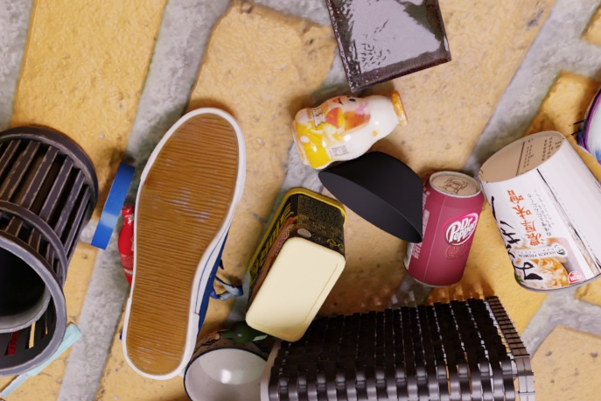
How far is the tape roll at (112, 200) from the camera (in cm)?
84.4
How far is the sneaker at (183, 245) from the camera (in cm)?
87.5
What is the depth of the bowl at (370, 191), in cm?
81.4
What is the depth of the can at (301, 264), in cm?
86.0
